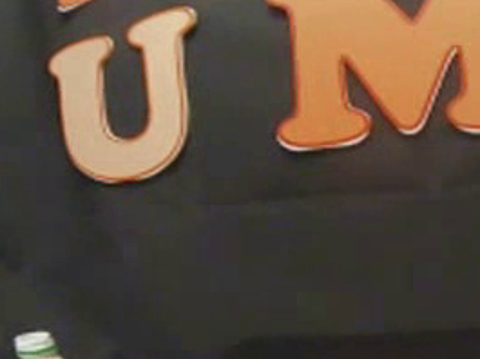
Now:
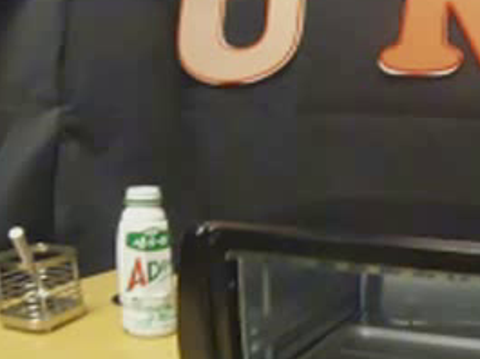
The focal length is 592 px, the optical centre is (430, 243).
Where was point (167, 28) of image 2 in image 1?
[53, 121]
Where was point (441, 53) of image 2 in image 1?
[345, 119]
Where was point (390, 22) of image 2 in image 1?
[282, 89]
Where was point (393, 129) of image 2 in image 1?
[316, 213]
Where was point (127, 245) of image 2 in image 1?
out of view
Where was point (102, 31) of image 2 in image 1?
out of view
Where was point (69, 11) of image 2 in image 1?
out of view
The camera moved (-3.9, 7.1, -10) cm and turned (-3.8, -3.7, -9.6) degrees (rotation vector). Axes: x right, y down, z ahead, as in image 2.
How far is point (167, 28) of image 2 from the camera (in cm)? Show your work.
Same point in image 1: (53, 121)
Lens distortion: too large to triangulate
Depth ≈ 90.9 cm
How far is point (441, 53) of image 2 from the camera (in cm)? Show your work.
Same point in image 1: (345, 119)
Lens distortion: too large to triangulate
Depth ≈ 80.1 cm
